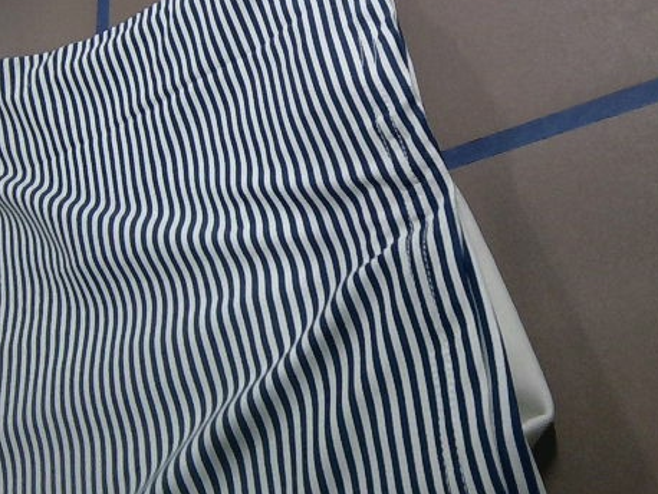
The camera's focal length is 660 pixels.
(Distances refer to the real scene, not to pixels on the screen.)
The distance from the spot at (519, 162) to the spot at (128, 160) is 20.9 centimeters.
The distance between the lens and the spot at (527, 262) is 25.1 centimeters.
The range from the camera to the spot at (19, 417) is 33.2 centimeters.
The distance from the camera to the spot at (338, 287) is 27.4 centimeters.
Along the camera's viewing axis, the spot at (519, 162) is 26.4 centimeters out.
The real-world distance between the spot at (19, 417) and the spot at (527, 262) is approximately 25.2 centimeters.
